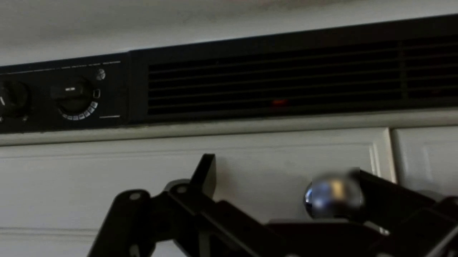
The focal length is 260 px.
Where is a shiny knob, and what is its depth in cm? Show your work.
Position in the image: (332, 197)
Endpoints: (304, 194), (364, 196)
Apparent size = sqrt((364 - 304)^2 + (196 - 194)^2) = 60 px
Actual size ≈ 3.1 cm
Depth = focal length * actual size / apparent size = 260 * 3.1 / 60 = 13.4 cm
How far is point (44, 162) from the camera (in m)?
0.190
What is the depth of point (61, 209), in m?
0.178
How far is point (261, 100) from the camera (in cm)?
15.7
